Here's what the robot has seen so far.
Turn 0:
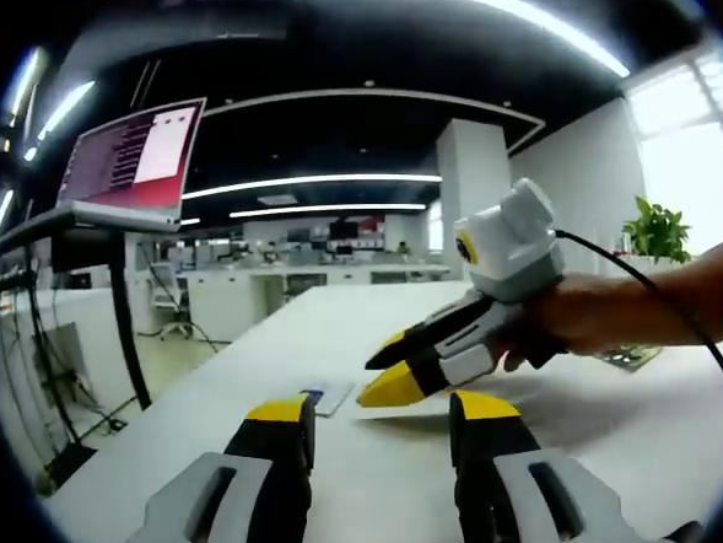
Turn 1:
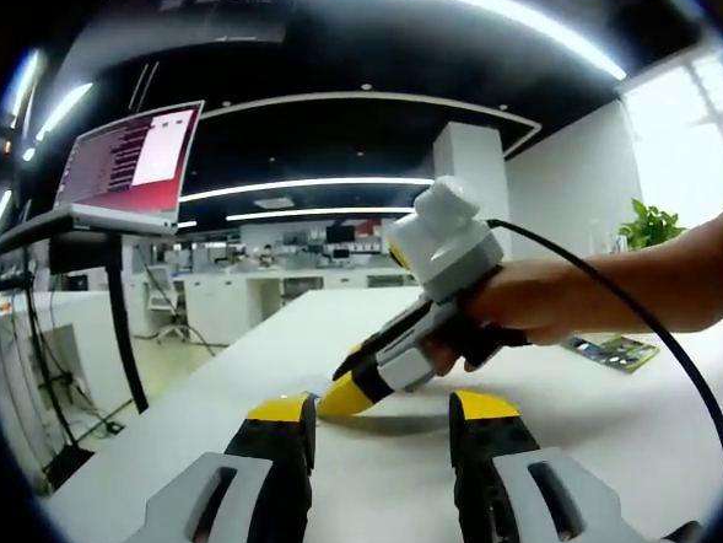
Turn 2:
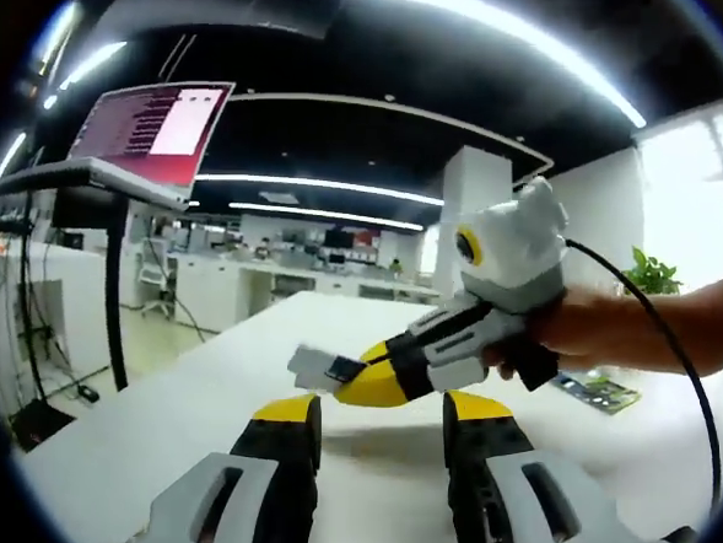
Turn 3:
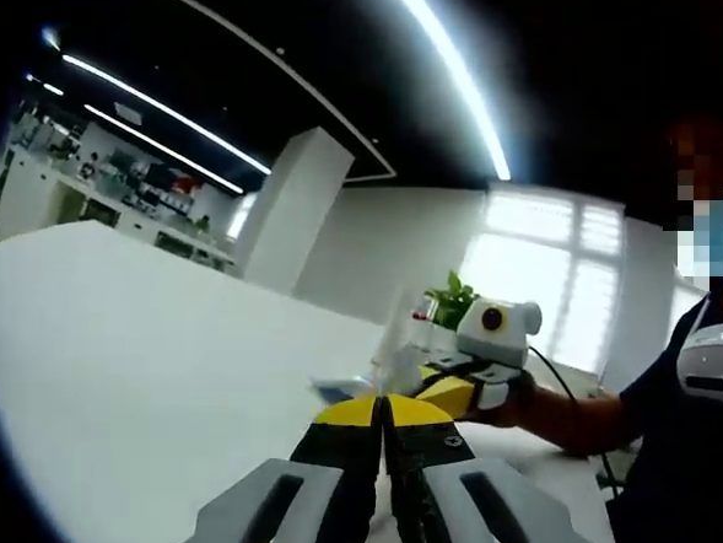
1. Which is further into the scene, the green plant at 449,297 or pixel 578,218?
pixel 578,218
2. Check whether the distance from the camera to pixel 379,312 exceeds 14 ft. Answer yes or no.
no
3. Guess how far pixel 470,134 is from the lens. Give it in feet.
7.3 ft
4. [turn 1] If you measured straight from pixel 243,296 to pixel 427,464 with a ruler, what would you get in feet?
8.5 ft
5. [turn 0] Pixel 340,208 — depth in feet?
16.4 ft
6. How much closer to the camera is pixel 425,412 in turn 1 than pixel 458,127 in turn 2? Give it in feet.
7.8 ft
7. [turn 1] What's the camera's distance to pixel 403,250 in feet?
0.6 ft
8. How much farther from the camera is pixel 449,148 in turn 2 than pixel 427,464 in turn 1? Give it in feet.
9.7 ft
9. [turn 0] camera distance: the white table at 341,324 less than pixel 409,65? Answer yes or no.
yes
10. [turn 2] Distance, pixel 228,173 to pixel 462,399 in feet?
18.5 ft
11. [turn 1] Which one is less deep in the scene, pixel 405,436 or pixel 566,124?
pixel 405,436
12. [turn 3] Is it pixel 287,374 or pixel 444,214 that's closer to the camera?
pixel 287,374
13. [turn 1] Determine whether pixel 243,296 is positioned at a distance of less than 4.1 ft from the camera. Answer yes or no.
no
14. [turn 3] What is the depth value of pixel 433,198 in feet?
10.5 ft
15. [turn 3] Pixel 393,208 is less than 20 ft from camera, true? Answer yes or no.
yes
